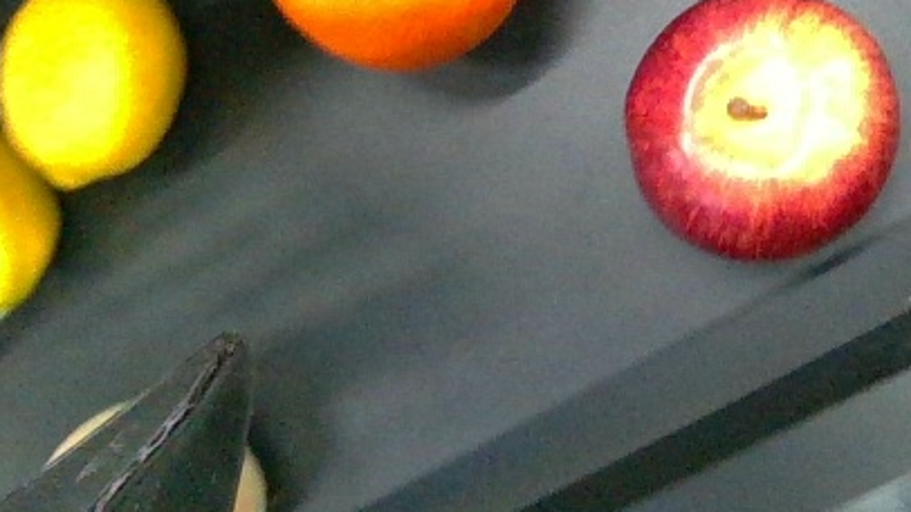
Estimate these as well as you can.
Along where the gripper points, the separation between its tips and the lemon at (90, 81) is 22.2 cm.
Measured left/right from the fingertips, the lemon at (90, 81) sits 17.1 cm left.
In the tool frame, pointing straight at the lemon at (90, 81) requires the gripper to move down.
